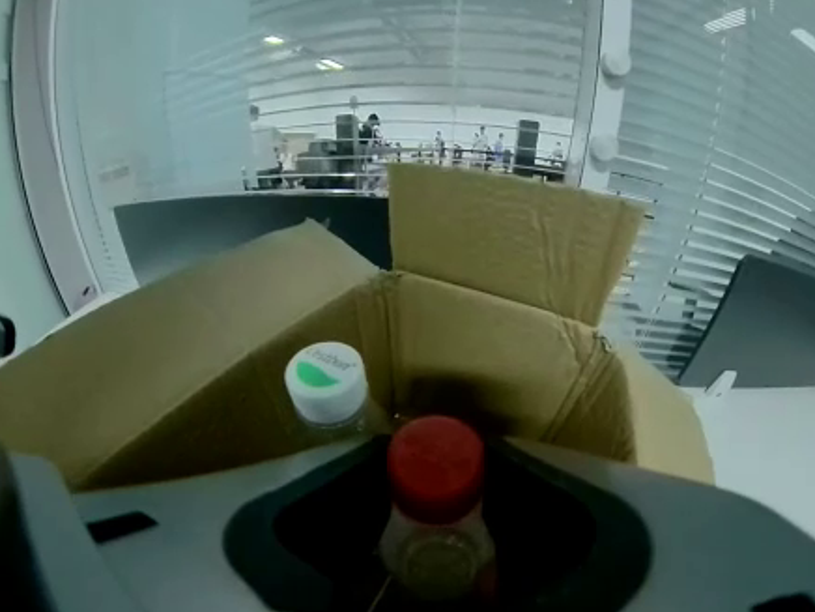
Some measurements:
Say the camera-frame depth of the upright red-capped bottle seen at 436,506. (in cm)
8.2cm
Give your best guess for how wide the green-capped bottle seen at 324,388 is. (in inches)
1.3in
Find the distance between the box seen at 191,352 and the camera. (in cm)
12.6cm
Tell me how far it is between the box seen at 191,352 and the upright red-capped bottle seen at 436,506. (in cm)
14.7cm
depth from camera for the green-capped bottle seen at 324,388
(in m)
0.104m
